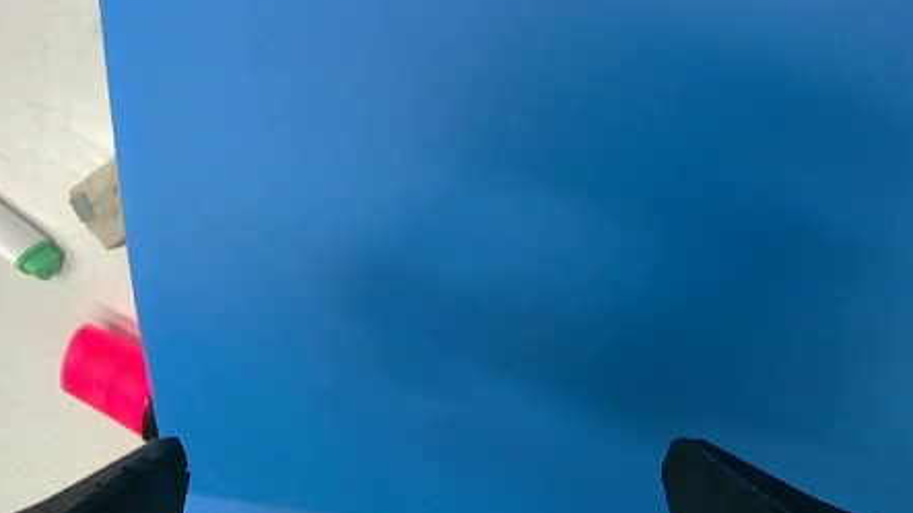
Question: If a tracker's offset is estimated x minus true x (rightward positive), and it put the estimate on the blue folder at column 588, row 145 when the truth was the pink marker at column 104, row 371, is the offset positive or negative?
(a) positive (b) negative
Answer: a

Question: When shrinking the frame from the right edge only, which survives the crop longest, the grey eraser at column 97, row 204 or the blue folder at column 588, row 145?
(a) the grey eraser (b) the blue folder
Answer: a

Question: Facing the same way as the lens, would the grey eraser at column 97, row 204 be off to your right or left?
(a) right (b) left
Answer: b

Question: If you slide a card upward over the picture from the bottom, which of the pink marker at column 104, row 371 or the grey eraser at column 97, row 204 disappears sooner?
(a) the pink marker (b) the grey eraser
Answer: a

